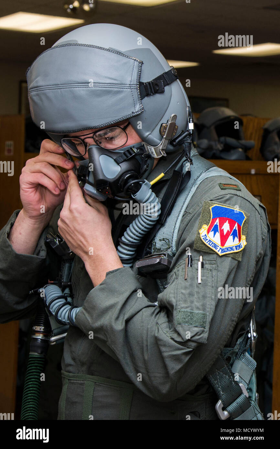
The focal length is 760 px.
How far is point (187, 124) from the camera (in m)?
1.373
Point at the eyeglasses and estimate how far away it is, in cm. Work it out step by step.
Location: (99, 138)
Edge pixels: (63, 147), (126, 134)
Span in pixels = sqrt((126 - 63)^2 + (147 - 134)^2) = 64 px
True span ≈ 10.9 cm
Distance from the camera = focal length * true span / span in pixels = 760 * 10.9 / 64 = 129.4 cm
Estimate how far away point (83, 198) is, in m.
1.314
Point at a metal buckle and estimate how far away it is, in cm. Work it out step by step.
Location: (166, 138)
Edge pixels: (152, 156), (176, 116)
Span in pixels = sqrt((176 - 152)^2 + (156 - 116)^2) = 47 px
True span ≈ 8.1 cm
Distance from the camera = focal length * true span / span in pixels = 760 * 8.1 / 47 = 131.0 cm
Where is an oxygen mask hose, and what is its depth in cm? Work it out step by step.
Location: (36, 364)
Edge pixels: (27, 419), (42, 301)
Span in pixels = sqrt((42 - 27)^2 + (419 - 301)^2) = 119 px
True span ≈ 23.0 cm
Distance from the camera = focal length * true span / span in pixels = 760 * 23.0 / 119 = 146.9 cm
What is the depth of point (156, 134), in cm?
130.6
